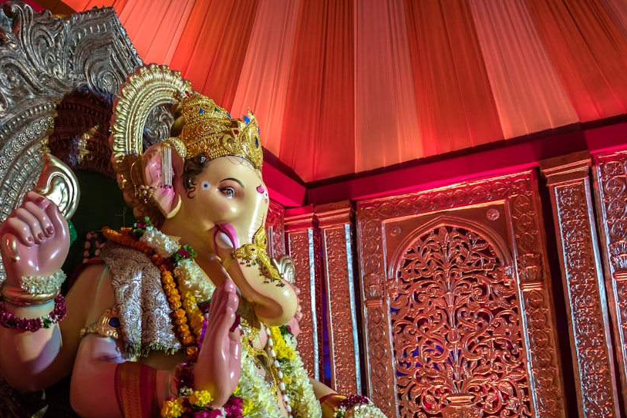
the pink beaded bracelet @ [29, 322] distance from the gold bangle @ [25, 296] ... 0.3 feet
